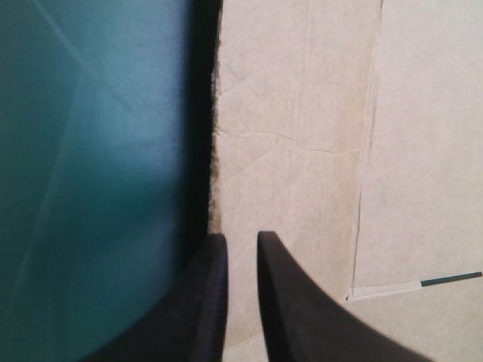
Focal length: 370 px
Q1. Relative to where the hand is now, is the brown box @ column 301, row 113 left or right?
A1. right

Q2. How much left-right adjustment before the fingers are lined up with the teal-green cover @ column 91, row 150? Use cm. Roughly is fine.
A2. 6 centimetres left

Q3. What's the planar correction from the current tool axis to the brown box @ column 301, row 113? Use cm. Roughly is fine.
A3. 3 centimetres right, then 3 centimetres up

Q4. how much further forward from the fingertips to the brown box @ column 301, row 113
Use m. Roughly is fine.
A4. 0.08 metres

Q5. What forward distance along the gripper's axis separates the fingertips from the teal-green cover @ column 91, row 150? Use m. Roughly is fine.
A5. 0.05 metres

